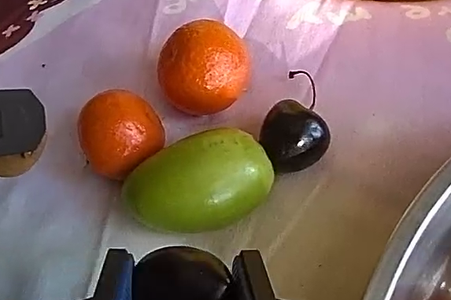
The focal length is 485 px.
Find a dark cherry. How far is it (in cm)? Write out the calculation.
Location: (293, 134)
Edges: (260, 132), (317, 114)
Size in pixels = √((317 - 260)² + (132 - 114)²) = 60 px
Real size ≈ 2.3 cm
Distance from the camera = focal length · real size / size in pixels = 485 · 2.3 / 60 = 18.6 cm
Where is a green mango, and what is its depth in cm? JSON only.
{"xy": [199, 180], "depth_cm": 16.7}
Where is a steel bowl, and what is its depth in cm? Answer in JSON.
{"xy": [419, 211], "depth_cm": 13.8}
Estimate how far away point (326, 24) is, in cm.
22.9
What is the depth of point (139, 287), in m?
0.11
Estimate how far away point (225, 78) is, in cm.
19.2
